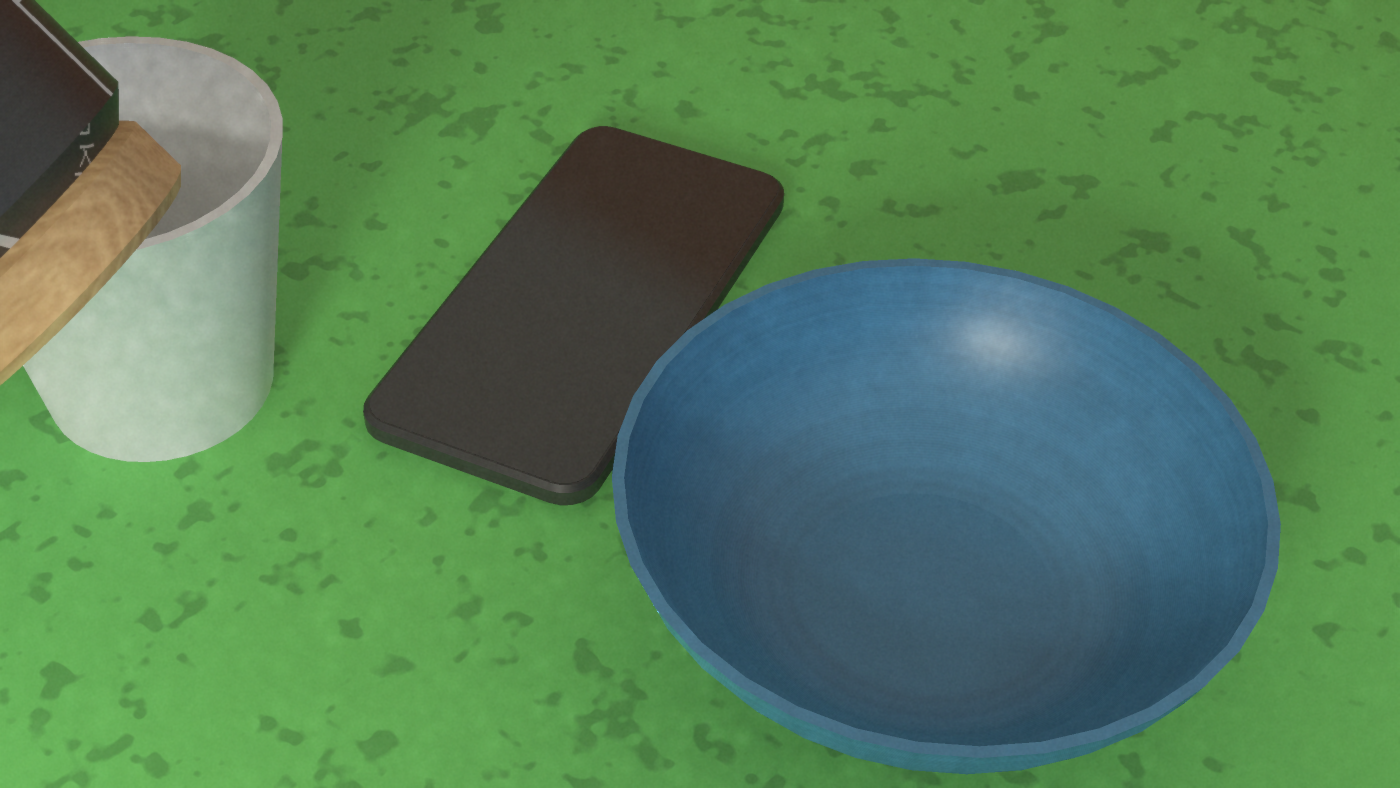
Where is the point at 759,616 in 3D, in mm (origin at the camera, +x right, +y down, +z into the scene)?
(15, 57, 510)

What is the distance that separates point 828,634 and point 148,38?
0.243 meters

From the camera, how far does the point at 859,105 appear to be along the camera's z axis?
0.670 m

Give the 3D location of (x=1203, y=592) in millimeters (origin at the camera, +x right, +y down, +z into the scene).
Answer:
(124, 49, 494)

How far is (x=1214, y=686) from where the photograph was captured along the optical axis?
1.656 ft

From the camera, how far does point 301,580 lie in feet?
1.714

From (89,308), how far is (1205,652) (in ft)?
0.929

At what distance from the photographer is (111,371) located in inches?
20.32

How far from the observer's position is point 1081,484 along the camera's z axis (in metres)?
0.537

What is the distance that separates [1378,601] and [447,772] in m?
0.246

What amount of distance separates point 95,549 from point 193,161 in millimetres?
112

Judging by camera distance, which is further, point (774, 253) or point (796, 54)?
point (796, 54)

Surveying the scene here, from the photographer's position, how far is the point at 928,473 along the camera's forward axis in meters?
0.547

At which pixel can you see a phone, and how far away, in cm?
(573,313), 58.4 cm

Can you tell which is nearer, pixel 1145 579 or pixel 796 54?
pixel 1145 579

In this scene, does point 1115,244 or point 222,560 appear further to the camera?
point 1115,244

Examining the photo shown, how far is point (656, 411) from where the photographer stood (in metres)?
0.513

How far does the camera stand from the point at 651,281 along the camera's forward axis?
0.594 metres
